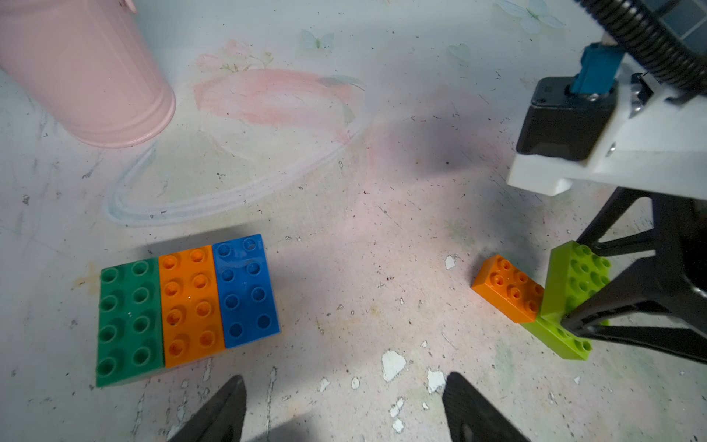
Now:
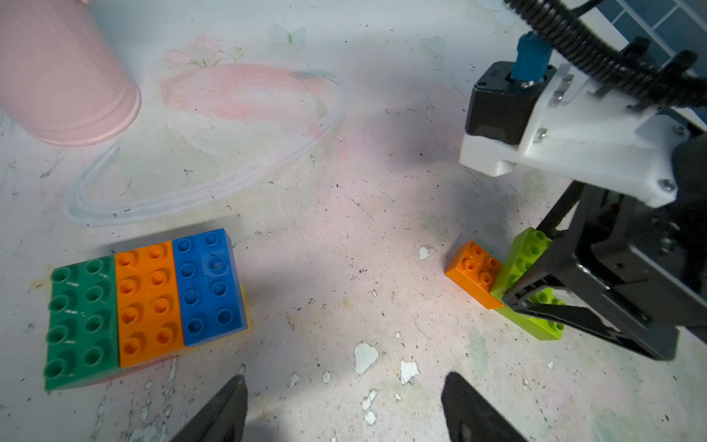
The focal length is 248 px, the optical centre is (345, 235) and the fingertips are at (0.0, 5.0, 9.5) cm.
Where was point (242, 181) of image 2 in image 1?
[273, 186]
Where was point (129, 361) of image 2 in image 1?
[174, 361]
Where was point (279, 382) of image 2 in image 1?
[309, 387]
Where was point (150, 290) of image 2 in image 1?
[192, 293]
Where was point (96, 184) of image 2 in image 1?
[134, 185]
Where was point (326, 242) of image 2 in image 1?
[354, 249]
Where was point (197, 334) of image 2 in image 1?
[238, 338]
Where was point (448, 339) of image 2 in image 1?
[474, 350]
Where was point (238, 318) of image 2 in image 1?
[276, 323]
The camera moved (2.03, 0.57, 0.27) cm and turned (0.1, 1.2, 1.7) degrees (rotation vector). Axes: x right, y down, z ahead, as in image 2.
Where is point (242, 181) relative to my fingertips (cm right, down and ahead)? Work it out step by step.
Match in image 1: (273, 186)
Lens distortion: small
Corrected for the turn = (273, 186) rotated by (-0.1, -1.2, -1.7) degrees = (266, 188)
Disparity in x = 266 - 242 = 24 px
Pixels from centre = 266 - 345 = -79 px
Depth = (focal length · move right - pixels from centre · move ahead) / disparity = (248 · 2.03 - (-79) · 0.27) / 24 = (503.44 - (-21.33)) / 24 = 524.77 / 24 = 21.9 cm
Right of the camera ≈ -9.0 cm
Down from the camera ≈ -4.5 cm
Offset = (right, down, depth) - fingertips = (-9.0, -4.5, 21.9) - (0.0, 5.0, 9.5) = (-9.0, -9.5, 12.4) cm
Between the fingers? no
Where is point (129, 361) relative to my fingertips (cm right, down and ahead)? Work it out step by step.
Match in image 1: (174, 361)
Lens distortion: small
Corrected for the turn = (174, 361) rotated by (-0.1, -1.2, -1.7) degrees = (170, 369)
Disparity in x = 170 - 129 = 41 px
Pixels from centre = 170 - 345 = -175 px
Depth = (focal length · move right - pixels from centre · move ahead) / disparity = (248 · 2.03 - (-175) · 0.27) / 41 = (503.44 - (-47.25)) / 41 = 550.69 / 41 = 13.4 cm
Right of the camera ≈ -11.7 cm
Down from the camera ≈ 6.3 cm
Offset = (right, down, depth) - fingertips = (-11.7, 6.3, 13.4) - (0.0, 5.0, 9.5) = (-11.7, 1.3, 3.9) cm
Between the fingers? no
